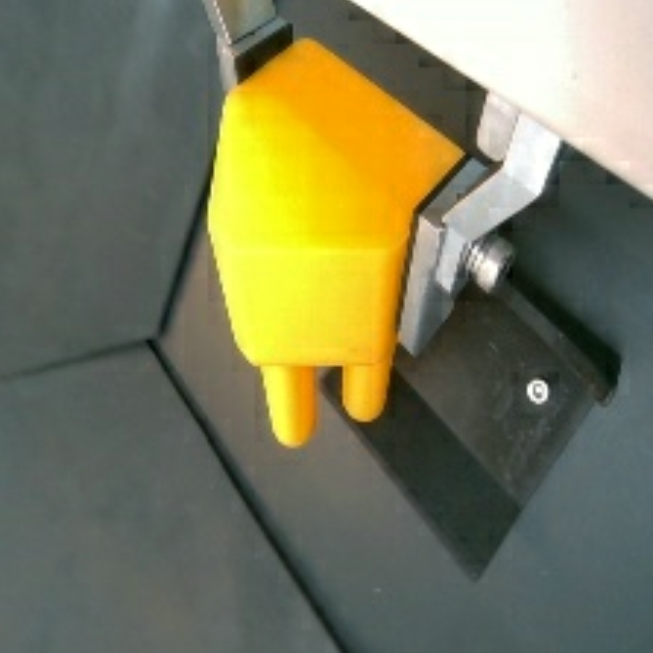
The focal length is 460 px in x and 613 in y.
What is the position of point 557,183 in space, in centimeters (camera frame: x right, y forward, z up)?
(11.9, 23.7, 5.6)

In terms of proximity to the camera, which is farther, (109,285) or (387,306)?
(109,285)

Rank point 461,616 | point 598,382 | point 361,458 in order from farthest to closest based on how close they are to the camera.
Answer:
point 361,458 → point 461,616 → point 598,382

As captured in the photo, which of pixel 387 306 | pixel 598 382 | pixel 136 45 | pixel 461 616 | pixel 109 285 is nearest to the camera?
pixel 387 306

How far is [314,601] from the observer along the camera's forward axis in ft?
1.113

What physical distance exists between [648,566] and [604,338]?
0.279ft

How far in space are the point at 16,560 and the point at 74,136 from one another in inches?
10.14

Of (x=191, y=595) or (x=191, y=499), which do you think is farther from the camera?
(x=191, y=499)

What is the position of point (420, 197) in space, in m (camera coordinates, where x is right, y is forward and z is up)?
(0.023, 0.115, 0.024)

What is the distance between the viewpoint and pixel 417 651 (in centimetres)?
29.5

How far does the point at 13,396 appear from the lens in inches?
16.48

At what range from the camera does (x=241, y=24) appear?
127 mm

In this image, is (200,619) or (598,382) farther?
(200,619)

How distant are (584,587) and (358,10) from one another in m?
0.285

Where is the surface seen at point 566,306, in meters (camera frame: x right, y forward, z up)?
(0.124, 0.237, 0.008)

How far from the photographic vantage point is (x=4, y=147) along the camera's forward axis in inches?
13.92

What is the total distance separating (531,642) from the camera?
255 millimetres

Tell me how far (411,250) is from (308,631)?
0.277 metres

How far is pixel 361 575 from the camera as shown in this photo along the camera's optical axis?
315 mm

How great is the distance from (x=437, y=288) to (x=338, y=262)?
2.7cm

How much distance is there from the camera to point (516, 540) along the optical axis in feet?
0.843

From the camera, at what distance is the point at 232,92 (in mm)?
132

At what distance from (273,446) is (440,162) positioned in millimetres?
264
